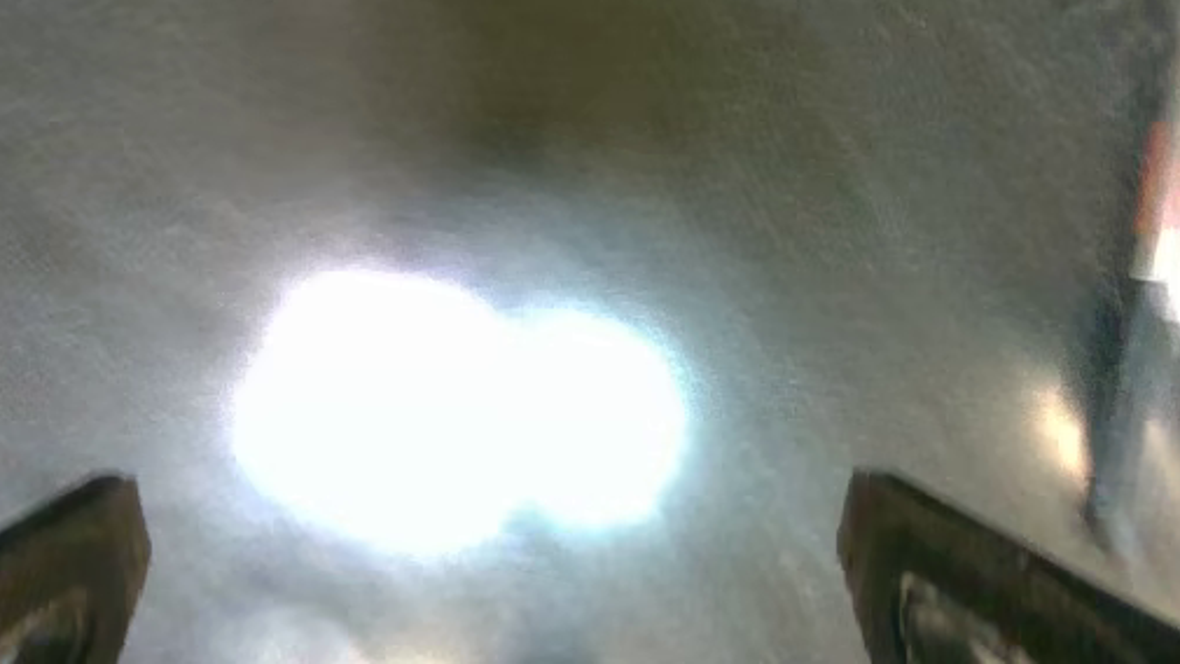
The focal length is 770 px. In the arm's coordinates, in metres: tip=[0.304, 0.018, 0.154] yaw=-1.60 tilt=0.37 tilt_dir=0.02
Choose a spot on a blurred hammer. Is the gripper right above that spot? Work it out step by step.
Blurred hammer: pixel (1160, 279)
Going straight down, the gripper lands at: (508, 284)
Gap right in the picture ≈ 0.210 m
Gap up in the picture ≈ 0.007 m
Picture right, in the arm's axes = (cos(yaw), sin(yaw)) = (cos(-1.60), sin(-1.60)) = (-0.029, -1.000)
Picture up, in the arm's axes = (-sin(yaw), cos(yaw)) = (1.000, -0.029)
Move = gap right × picture right + gap up × picture up = 0.210 × (-0.029, -1.000) + 0.007 × (1.000, -0.029) = (0.001, -0.210) m
Goal = tip + move = (0.304, 0.018) + (0.001, -0.210) = (0.305, -0.192) m
Length of the move = √(0.001² + (-0.210)²) = 0.210 m
Lined up (within 0.02 m)? 0.210 ≥ 0.02, so no
